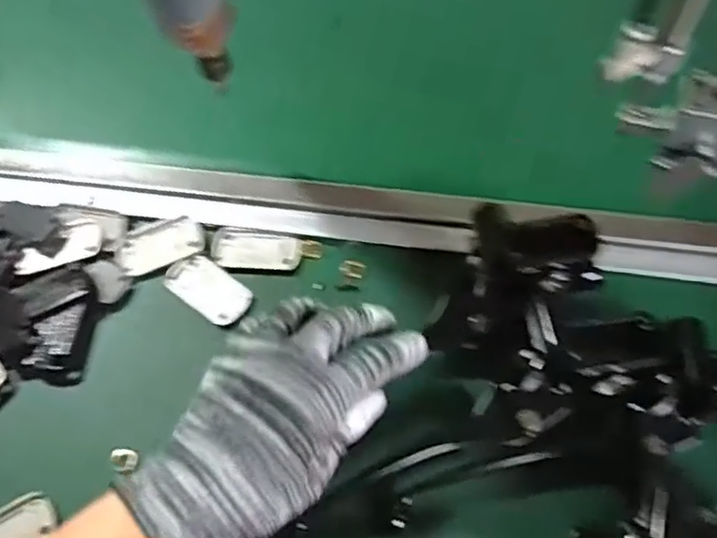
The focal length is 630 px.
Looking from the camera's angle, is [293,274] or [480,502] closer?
[480,502]

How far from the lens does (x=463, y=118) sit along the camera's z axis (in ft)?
1.829

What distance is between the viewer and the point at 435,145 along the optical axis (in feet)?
1.861

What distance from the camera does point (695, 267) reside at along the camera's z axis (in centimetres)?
41.0

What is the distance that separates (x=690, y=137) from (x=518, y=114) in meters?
0.279

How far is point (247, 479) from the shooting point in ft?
0.924

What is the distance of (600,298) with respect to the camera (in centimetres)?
37.7

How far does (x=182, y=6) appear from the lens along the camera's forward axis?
296 mm

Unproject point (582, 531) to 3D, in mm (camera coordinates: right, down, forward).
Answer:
(114, 133, 322)

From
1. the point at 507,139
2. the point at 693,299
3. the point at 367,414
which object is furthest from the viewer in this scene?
the point at 507,139

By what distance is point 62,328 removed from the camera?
0.380 m

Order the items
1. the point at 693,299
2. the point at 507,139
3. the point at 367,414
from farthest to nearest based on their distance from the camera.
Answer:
the point at 507,139 → the point at 693,299 → the point at 367,414

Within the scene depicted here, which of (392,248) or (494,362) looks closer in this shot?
(494,362)

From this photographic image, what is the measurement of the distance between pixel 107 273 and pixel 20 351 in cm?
6.7

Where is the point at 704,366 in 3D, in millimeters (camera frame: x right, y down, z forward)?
(180, 51, 330)

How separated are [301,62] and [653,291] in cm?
35.2

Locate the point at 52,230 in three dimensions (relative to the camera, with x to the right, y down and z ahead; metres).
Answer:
(-0.195, -0.025, 0.405)

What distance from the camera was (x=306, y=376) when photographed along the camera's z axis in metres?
0.299

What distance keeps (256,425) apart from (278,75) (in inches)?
14.50

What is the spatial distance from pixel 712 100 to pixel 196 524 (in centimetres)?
28.4

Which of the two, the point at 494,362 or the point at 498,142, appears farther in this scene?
the point at 498,142

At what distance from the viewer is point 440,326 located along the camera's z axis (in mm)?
384

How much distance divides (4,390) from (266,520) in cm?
19.1
